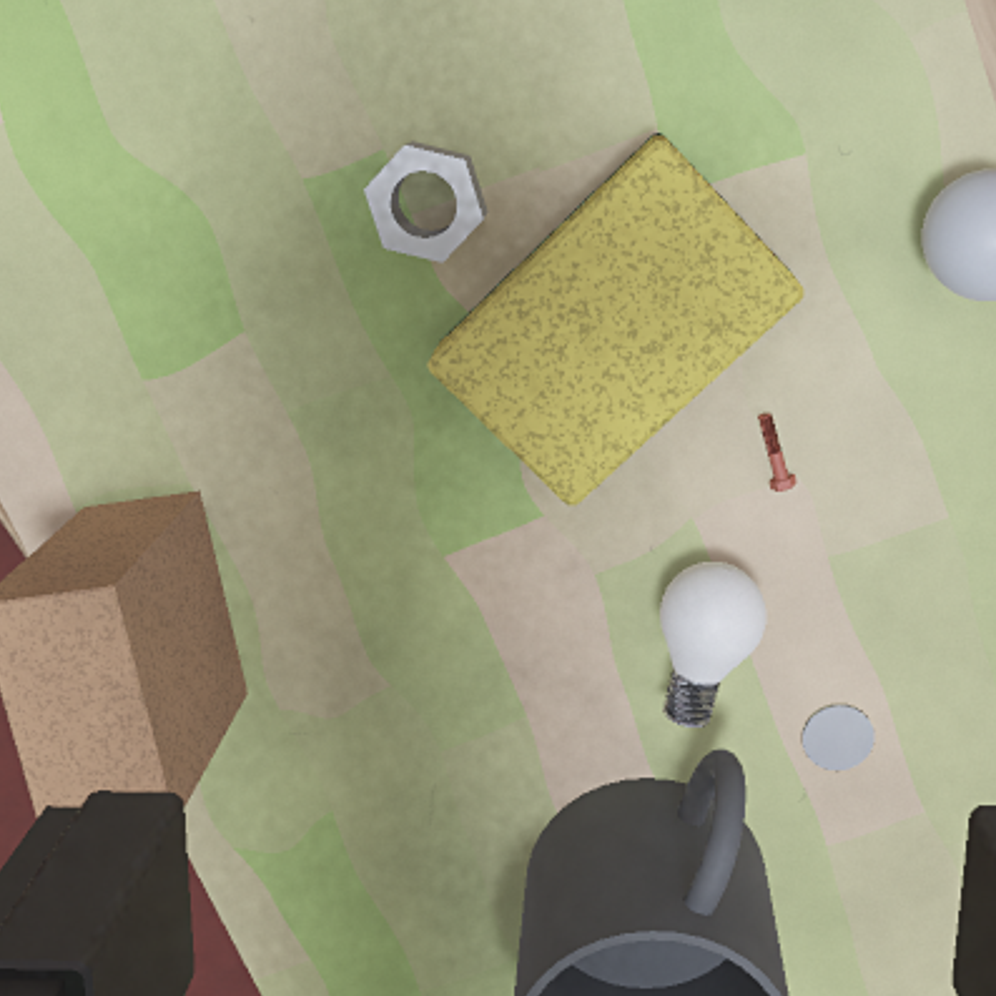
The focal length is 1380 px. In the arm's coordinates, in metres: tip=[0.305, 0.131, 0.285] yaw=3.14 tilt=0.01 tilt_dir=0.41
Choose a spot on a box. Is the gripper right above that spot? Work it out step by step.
Box: pixel (116, 653)
Spot straight below the gripper: (600, 327)
Error right in the picture ≈ -0.134 m
Error up in the picture ≈ -0.085 m
Picture right, in the arm's axes = (cos(yaw), sin(yaw)) = (cos(3.14), sin(3.14)) = (-1.000, 0.002)
Picture up, in the arm's axes = (-sin(yaw), cos(yaw)) = (-0.002, -1.000)
Move = error right × picture right + error up × picture up = -0.134 × (-1.000, 0.002) + (-0.085) × (-0.002, -1.000) = (0.134, 0.085) m
Target = tip + move = (0.305, 0.131) + (0.134, 0.085) = (0.439, 0.216) m
Length of the move = √(0.134² + 0.085²) = 0.159 m
Lined up (within 0.02 m)? 0.159 ≥ 0.02, so no
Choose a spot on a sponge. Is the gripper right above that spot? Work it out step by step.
Sponge: pixel (615, 322)
Spot straight below the gripper: (600, 327)
Error right in the picture ≈ 0.004 m
Error up in the picture ≈ 0.002 m
Picture right, in the arm's axes = (cos(yaw), sin(yaw)) = (cos(3.14), sin(3.14)) = (-1.000, 0.002)
Picture up, in the arm's axes = (-sin(yaw), cos(yaw)) = (-0.002, -1.000)
Move = error right × picture right + error up × picture up = 0.004 × (-1.000, 0.002) + 0.002 × (-0.002, -1.000) = (-0.004, -0.002) m
Target = tip + move = (0.305, 0.131) + (-0.004, -0.002) = (0.301, 0.129) m
Length of the move = √((-0.004)² + (-0.002)²) = 0.004 m
Lined up (within 0.02 m)? 0.004 < 0.02, so yes
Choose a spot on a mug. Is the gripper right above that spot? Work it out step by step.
Mug: pixel (651, 891)
Spot straight below the gripper: (600, 327)
Error right in the picture ≈ 0.019 m
Error up in the picture ≈ -0.169 m
Picture right, in the arm's axes = (cos(yaw), sin(yaw)) = (cos(3.14), sin(3.14)) = (-1.000, 0.002)
Picture up, in the arm's axes = (-sin(yaw), cos(yaw)) = (-0.002, -1.000)
Move = error right × picture right + error up × picture up = 0.019 × (-1.000, 0.002) + (-0.169) × (-0.002, -1.000) = (-0.019, 0.169) m
Target = tip + move = (0.305, 0.131) + (-0.019, 0.169) = (0.286, 0.300) m
Length of the move = √((-0.019)² + 0.169²) = 0.170 m
Lined up (within 0.02 m)? 0.170 ≥ 0.02, so no
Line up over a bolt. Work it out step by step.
Bolt: pixel (776, 455)
Spot straight below the gripper: (600, 327)
Error right in the picture ≈ 0.058 m
Error up in the picture ≈ -0.047 m
Picture right, in the arm's axes = (cos(yaw), sin(yaw)) = (cos(3.14), sin(3.14)) = (-1.000, 0.002)
Picture up, in the arm's axes = (-sin(yaw), cos(yaw)) = (-0.002, -1.000)
Move = error right × picture right + error up × picture up = 0.058 × (-1.000, 0.002) + (-0.047) × (-0.002, -1.000) = (-0.058, 0.047) m
Target = tip + move = (0.305, 0.131) + (-0.058, 0.047) = (0.247, 0.178) m
Length of the move = √((-0.058)² + 0.047²) = 0.075 m
Lined up already (within 0.02 m)? 0.075 ≥ 0.02, so no
